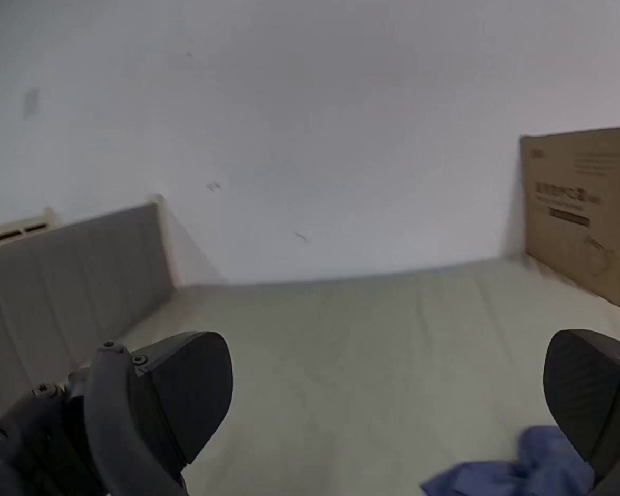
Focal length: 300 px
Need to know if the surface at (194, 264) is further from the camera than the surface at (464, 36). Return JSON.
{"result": true}
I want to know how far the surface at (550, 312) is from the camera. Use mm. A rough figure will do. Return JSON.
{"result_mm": 605}
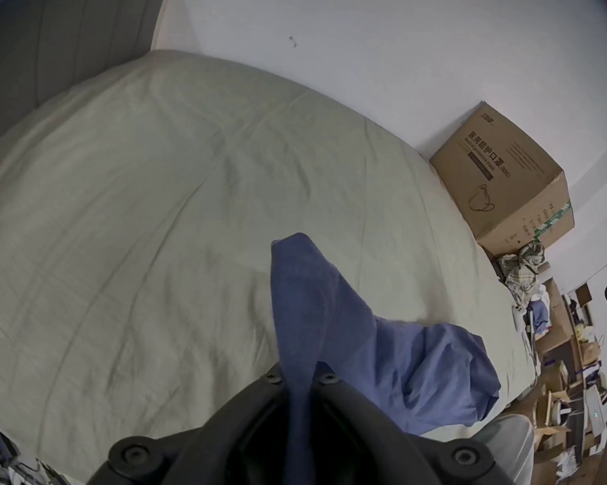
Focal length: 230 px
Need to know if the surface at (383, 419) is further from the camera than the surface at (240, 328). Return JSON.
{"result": false}
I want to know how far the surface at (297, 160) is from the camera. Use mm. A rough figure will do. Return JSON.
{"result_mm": 417}
